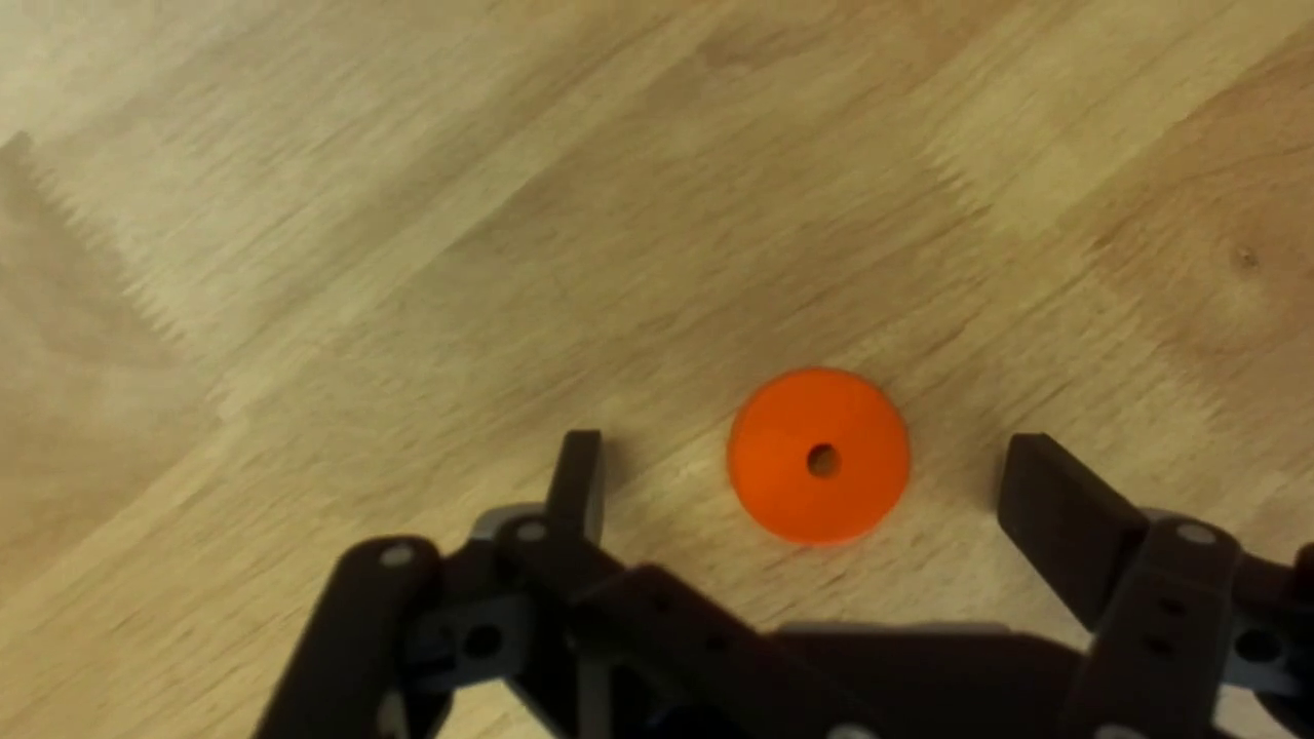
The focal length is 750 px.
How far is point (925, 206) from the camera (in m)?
0.16
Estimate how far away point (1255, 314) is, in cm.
16.2
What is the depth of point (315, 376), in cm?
16.5
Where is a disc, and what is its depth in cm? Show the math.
Location: (781, 461)
Edges: (754, 520), (882, 392)
Apparent size = √((882 − 754)² + (520 − 392)²) = 181 px
True size ≈ 3.7 cm
Distance = focal length × true size / apparent size = 750 × 3.7 / 181 = 15.3 cm
